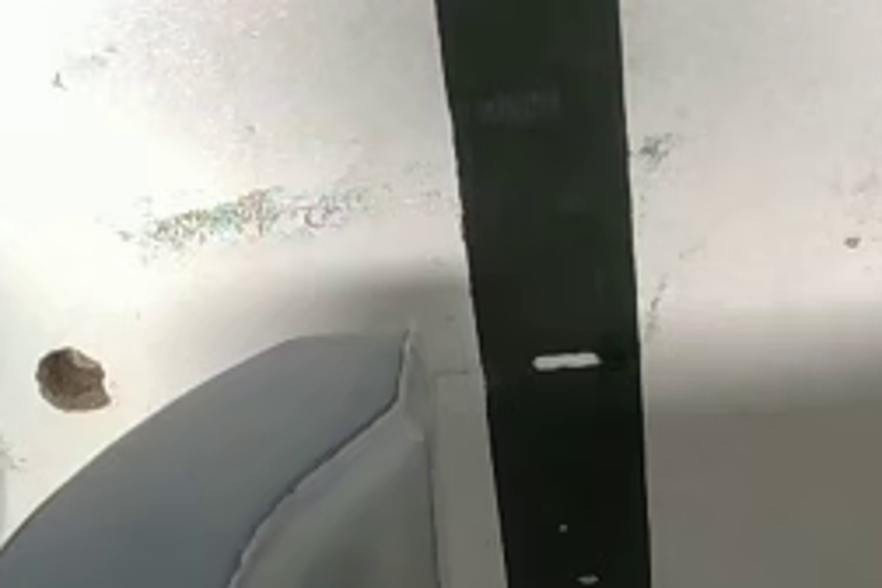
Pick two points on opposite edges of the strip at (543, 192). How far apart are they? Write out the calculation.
Physical size ≈ 2.0 cm
Endpoints: (460, 199), (628, 186)
Apparent size = √((628 − 460)² + (199 − 186)²) = 169 px
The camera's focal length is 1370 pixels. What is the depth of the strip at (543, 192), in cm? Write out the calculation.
Depth = focal length × physical size / apparent size = 1370 × 2.0 / 169 = 16.2 cm
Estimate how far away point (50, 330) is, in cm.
17.0
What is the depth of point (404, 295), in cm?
16.8
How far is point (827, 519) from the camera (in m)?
0.184
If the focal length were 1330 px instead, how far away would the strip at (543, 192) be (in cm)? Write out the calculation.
Depth = focal length × physical size / apparent size = 1330 × 2.0 / 169 = 15.7 cm
